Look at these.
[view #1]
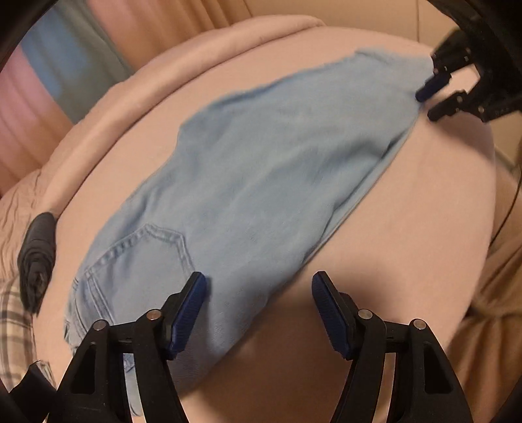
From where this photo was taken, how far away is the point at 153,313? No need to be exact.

7 cm.

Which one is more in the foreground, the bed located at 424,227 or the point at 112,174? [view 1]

The bed located at 424,227.

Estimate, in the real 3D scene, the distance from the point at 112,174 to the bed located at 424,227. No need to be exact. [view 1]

46 cm.

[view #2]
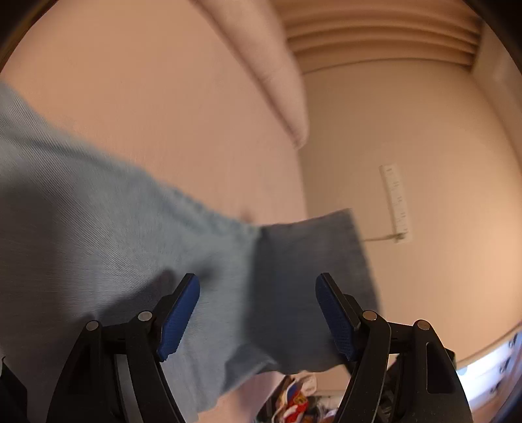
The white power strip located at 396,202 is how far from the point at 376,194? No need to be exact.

12 cm.

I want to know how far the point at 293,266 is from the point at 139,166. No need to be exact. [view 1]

29 cm.

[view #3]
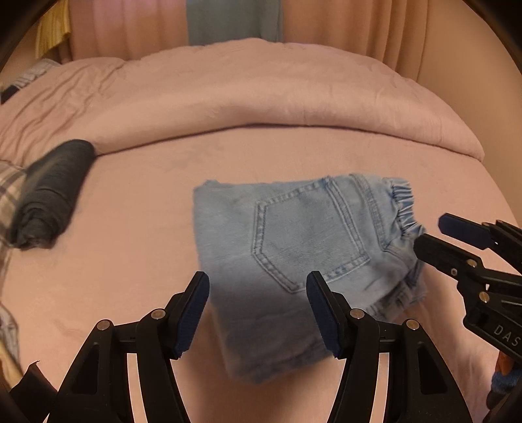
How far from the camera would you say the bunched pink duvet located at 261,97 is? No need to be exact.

31 cm.

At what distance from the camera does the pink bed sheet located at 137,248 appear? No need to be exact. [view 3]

20 cm.

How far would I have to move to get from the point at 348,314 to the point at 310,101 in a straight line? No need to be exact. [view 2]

127 cm.

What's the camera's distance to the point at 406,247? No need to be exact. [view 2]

82 cm.

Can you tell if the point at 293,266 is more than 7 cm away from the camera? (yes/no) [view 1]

Yes.

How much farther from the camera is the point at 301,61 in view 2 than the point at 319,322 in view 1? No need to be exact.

84 cm.

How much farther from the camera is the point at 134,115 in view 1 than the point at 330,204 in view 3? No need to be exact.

20 cm.

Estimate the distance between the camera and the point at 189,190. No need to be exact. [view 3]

25 cm.

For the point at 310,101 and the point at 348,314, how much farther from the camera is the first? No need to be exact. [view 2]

97 cm.

